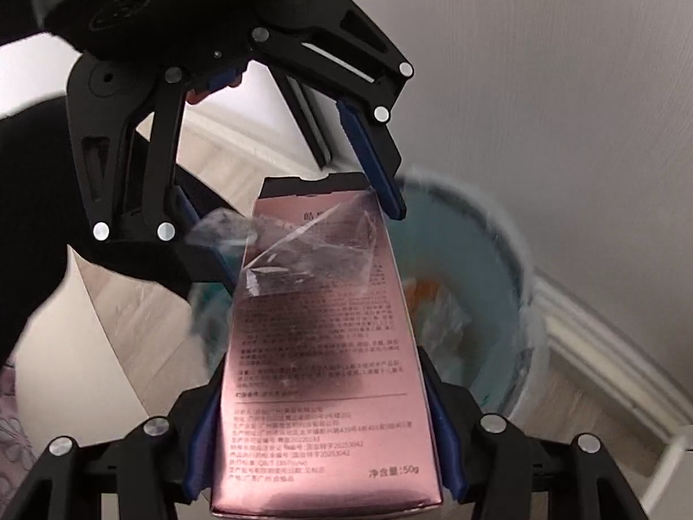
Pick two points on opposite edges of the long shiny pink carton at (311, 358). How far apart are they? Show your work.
True span: about 6.1 cm
Endpoints: (224, 367), (415, 349)
Span in pixels = sqrt((415 - 224)^2 + (367 - 349)^2) = 192 px
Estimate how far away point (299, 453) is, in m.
0.086
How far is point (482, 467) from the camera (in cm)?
6.7
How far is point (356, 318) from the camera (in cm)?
11.5
